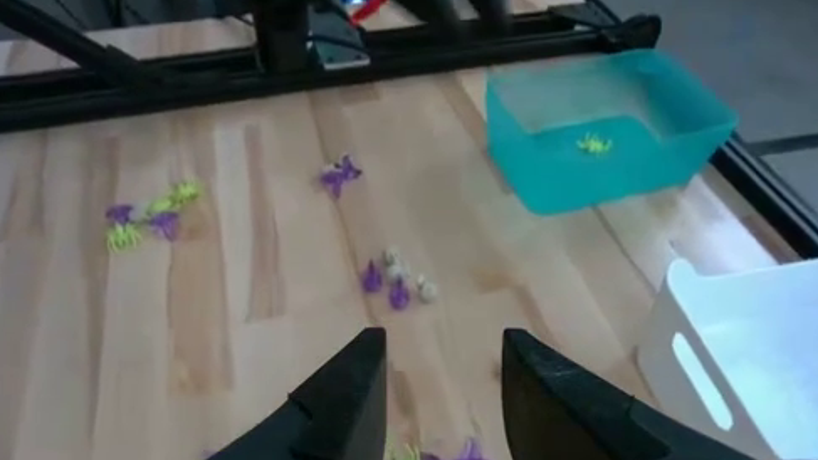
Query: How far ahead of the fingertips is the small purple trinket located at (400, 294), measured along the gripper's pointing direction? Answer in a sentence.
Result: The forward offset of the small purple trinket located at (400, 294) from the gripper's fingertips along the gripper's pointing direction is 0.277 meters.
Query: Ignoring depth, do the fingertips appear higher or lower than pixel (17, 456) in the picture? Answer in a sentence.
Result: The fingertips are higher in the picture.
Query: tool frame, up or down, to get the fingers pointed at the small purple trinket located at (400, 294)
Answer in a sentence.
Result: For pointing at the small purple trinket located at (400, 294), the required vertical shift in the gripper's own frame is down.
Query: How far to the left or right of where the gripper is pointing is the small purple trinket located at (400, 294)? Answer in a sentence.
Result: The side-to-side move that centers the gripper on the small purple trinket located at (400, 294) is 0.014 meters to the left.
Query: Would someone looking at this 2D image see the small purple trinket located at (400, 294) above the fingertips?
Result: Yes.
